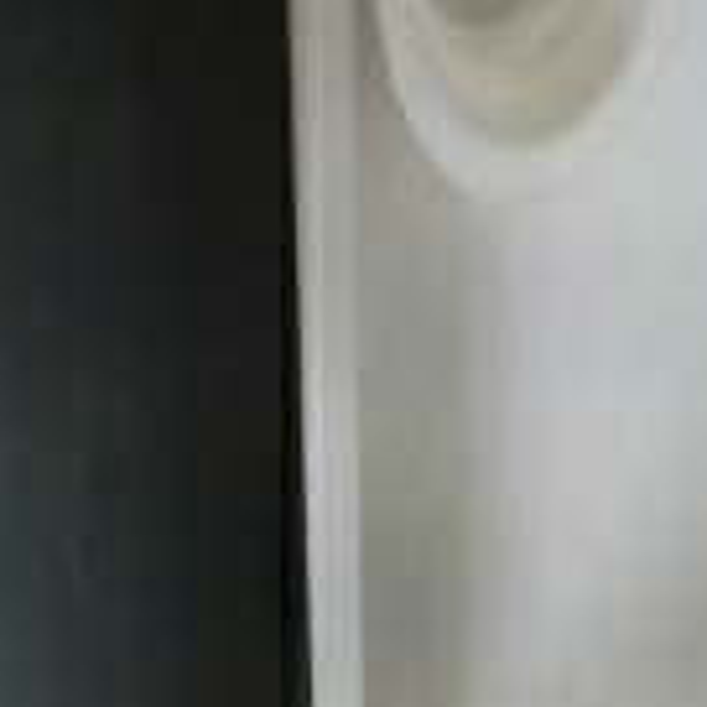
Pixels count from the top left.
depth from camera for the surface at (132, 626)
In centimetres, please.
roughly 13.8 cm
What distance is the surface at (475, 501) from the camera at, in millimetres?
roughly 135 mm
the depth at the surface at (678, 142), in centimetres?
roughly 12.2 cm
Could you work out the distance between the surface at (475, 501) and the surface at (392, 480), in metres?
roughly 0.014 m
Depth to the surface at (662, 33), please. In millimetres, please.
roughly 87 mm
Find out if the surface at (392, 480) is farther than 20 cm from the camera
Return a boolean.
false
